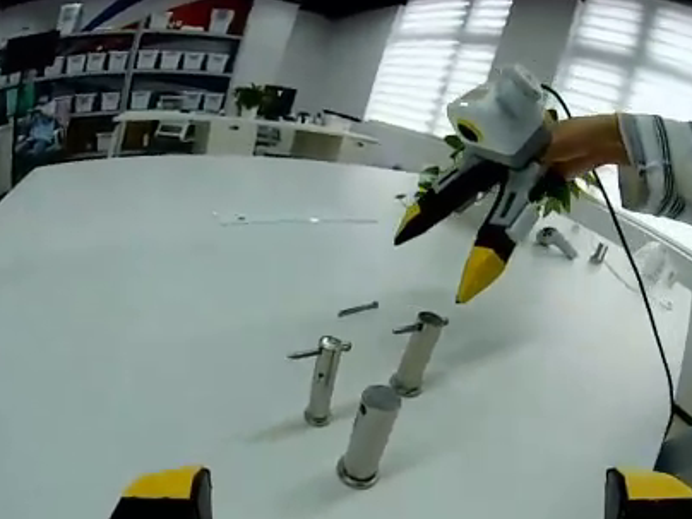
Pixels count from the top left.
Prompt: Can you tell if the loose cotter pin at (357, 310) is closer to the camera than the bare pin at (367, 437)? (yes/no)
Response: No

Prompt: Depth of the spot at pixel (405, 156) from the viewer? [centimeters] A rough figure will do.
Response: 364 cm.

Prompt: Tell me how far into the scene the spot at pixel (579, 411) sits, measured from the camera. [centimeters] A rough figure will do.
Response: Somewhere near 27 cm.

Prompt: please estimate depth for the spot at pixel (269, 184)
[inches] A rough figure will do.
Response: About 31 in from the camera.

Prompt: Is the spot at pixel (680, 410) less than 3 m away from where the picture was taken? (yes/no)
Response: Yes

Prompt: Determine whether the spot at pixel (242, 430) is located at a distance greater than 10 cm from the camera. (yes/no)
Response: Yes

